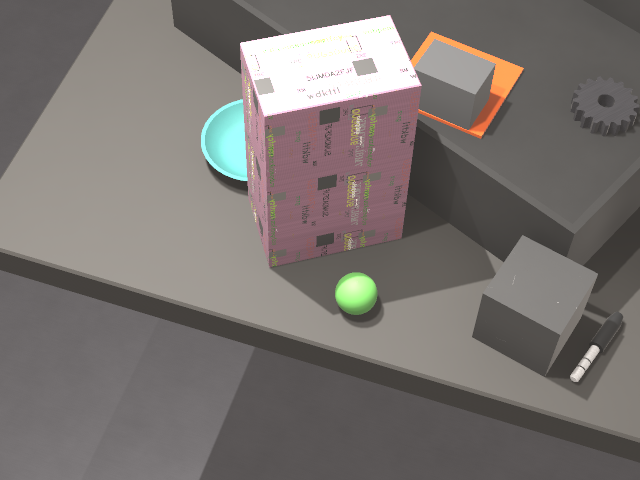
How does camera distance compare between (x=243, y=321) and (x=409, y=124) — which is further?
(x=243, y=321)

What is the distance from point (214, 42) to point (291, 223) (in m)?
0.211

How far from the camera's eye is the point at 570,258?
2.474 ft

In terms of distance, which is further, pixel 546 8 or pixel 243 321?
pixel 546 8

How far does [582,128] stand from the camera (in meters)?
0.868

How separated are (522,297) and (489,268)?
80 mm

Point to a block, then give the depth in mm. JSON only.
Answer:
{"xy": [453, 83], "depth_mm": 834}

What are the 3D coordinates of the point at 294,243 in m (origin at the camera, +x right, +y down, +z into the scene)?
(-0.017, 0.002, 0.776)

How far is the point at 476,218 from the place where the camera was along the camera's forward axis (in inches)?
31.07

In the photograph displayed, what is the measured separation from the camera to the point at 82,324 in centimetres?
182.2

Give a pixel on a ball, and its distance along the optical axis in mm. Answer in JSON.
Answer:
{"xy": [356, 293], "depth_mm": 750}

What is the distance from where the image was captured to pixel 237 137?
2.806 feet

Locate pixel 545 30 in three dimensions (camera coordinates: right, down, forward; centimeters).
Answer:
(18.4, -17.1, 92.8)

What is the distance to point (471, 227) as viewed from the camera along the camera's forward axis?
801mm

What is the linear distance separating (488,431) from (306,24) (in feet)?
3.159

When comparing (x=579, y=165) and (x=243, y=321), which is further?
(x=579, y=165)

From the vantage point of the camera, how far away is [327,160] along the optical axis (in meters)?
0.713

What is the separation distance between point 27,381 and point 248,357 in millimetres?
343

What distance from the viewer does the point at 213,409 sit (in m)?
1.739
